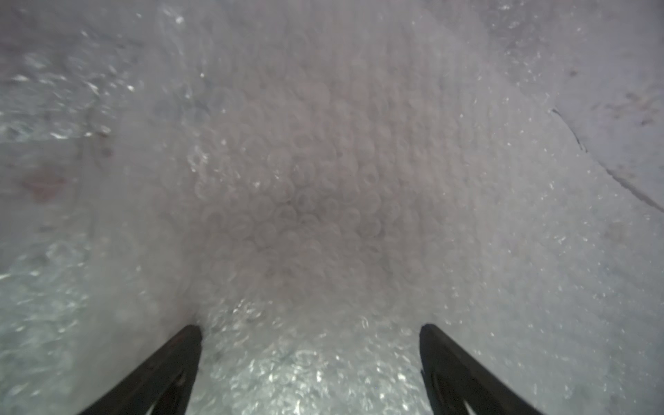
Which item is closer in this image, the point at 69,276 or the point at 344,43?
the point at 69,276

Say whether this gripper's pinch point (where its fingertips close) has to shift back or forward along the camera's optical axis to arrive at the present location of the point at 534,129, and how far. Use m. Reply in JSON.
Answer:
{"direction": "forward", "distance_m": 0.029}

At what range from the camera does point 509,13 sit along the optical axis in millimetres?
118

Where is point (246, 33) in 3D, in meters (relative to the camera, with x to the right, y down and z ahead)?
(-0.027, -0.061, 0.088)

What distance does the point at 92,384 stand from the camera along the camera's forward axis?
7.8cm

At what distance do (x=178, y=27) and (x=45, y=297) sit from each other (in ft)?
0.317

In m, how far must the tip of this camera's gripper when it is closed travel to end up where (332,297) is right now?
0.016

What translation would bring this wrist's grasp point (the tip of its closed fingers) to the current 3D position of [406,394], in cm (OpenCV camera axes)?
(3.9, 2.9, 0.8)

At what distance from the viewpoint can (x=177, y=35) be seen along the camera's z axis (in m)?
0.083

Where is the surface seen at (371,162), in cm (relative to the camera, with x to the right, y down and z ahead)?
(2.3, -1.8, 10.2)

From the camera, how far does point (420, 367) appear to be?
104 mm

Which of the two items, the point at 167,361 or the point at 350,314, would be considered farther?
the point at 350,314

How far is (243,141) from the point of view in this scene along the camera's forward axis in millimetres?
89

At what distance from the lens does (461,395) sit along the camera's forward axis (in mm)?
70

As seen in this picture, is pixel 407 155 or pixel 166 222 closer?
pixel 166 222

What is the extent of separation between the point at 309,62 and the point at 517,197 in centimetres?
12.3

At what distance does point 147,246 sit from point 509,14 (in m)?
0.192

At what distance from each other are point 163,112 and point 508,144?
0.159 metres

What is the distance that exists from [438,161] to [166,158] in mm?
115

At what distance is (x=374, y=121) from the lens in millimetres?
102

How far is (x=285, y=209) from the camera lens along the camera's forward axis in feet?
0.301

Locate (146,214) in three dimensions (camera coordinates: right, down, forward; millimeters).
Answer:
(-61, 3, 81)

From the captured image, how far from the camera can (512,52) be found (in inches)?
4.75

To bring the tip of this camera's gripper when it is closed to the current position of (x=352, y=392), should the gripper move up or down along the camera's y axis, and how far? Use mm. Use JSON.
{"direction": "down", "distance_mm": 24}

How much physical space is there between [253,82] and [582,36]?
0.178 m
